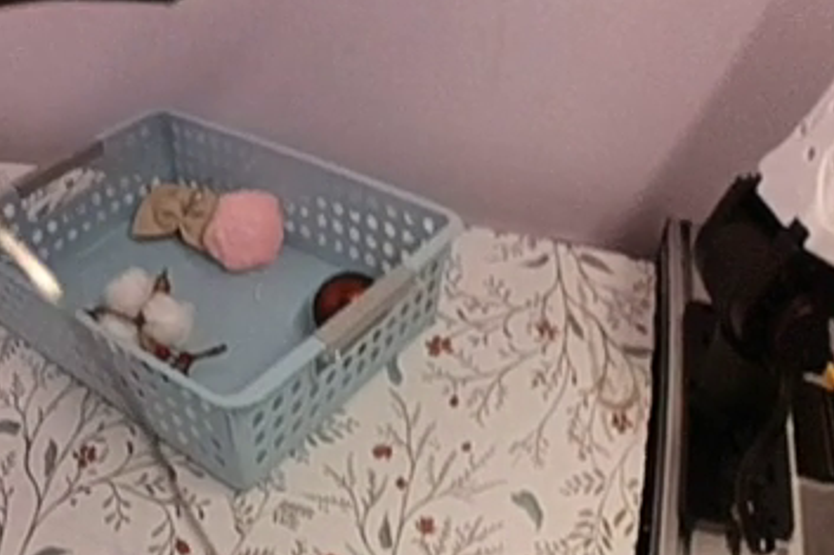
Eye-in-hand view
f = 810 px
To centre the pink pompom in a zoomed-in view, which direction should the view window pan, left or right?
Answer:
left
To describe the pink pompom compared to the blue basket at (253, 402) in real life, which word is inaccurate, bigger or smaller?
Answer:
bigger
If someone looks at this photo as it is, which side, right or left, should they search for the pink pompom?
Answer:
left
